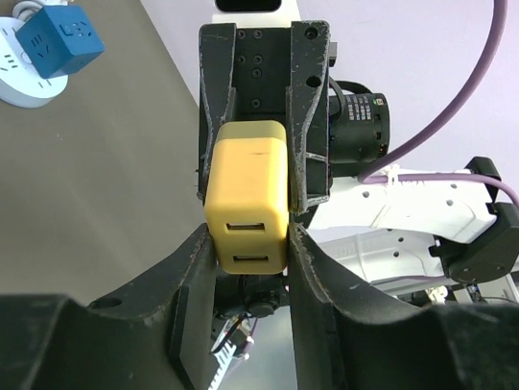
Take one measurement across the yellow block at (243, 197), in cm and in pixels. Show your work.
True span ~ 2.7 cm
Endpoints: (206, 197), (287, 197)
Apparent span = 287 - 206 = 81 px
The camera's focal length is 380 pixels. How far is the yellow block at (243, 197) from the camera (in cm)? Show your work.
Distance = focal length * true span / apparent span = 380 * 2.7 / 81 = 12.7 cm
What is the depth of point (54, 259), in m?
0.408
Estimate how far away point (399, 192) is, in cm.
35.9
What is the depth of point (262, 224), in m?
0.127
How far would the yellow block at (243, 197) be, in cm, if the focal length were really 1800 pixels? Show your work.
Distance = focal length * true span / apparent span = 1800 * 2.7 / 81 = 60.0 cm
